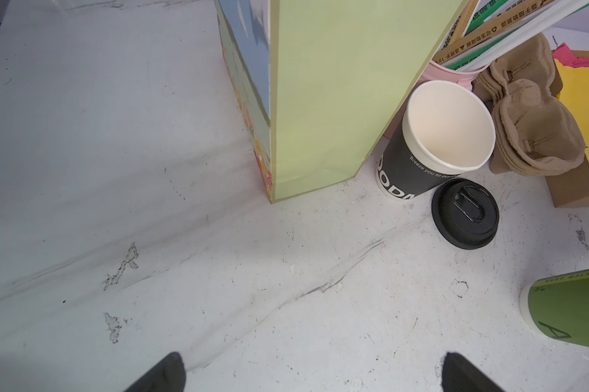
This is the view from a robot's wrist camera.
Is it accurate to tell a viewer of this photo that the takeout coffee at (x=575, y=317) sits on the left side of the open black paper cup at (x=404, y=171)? no
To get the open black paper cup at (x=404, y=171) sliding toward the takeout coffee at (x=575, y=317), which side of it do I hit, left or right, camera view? left
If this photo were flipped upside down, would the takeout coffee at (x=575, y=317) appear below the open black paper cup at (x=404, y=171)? no
